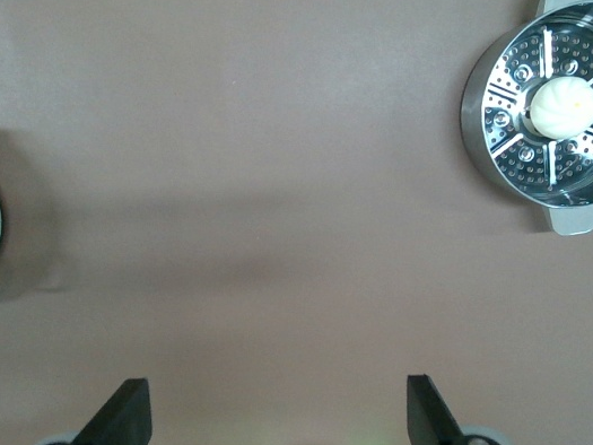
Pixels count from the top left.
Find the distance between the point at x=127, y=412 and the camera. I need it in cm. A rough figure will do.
13cm.
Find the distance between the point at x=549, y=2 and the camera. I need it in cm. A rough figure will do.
49cm.
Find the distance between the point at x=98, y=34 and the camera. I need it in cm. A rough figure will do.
58cm.
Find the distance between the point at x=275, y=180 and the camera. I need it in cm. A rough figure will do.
61cm.
